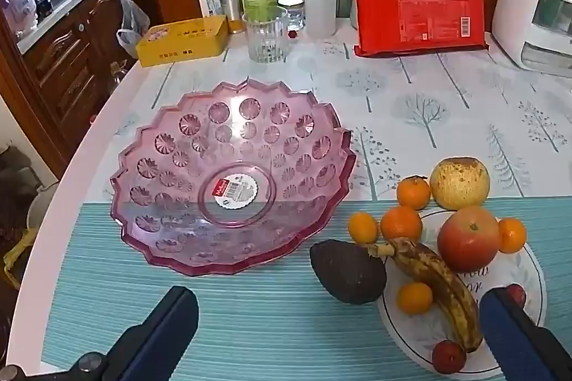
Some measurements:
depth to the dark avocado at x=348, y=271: 29.7 centimetres
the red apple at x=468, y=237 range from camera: 32.1 centimetres
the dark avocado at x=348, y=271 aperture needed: 5.3 centimetres
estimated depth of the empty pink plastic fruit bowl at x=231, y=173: 42.6 centimetres
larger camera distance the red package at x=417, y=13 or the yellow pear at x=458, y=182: the red package
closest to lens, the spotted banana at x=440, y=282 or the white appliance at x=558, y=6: the spotted banana
